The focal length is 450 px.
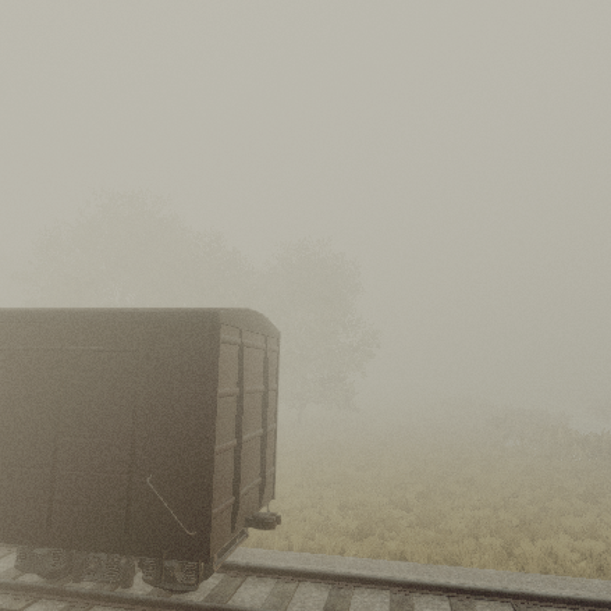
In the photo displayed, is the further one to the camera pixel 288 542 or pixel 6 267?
pixel 6 267

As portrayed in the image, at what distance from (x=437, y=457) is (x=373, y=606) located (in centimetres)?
1477

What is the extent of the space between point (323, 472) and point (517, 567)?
10503 mm

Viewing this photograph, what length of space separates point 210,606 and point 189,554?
1.21 metres

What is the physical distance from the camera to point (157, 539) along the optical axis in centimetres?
660

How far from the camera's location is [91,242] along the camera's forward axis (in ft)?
104

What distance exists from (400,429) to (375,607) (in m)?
25.1

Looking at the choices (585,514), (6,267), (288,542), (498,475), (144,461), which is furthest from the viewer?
(6,267)

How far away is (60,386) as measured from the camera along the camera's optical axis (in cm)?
729

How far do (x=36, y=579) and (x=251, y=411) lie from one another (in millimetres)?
5016

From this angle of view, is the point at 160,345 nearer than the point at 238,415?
Yes

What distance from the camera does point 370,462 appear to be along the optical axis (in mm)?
21082

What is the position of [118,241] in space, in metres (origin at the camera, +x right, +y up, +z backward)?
(-12.89, 4.32, -31.91)

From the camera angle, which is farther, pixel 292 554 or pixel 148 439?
pixel 292 554

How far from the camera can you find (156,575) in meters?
7.06

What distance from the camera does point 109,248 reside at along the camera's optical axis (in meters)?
31.6

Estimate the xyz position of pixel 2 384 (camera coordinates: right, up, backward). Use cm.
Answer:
(-499, -134, -758)

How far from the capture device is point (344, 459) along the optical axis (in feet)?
67.8

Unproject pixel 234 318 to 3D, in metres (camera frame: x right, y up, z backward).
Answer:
(-1.16, -0.24, -7.47)

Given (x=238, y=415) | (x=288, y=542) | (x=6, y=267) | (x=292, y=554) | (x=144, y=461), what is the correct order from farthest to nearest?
(x=6, y=267)
(x=288, y=542)
(x=292, y=554)
(x=238, y=415)
(x=144, y=461)

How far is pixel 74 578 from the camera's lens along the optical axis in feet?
24.3

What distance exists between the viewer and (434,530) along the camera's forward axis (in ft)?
38.1

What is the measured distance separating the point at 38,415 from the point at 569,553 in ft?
38.3
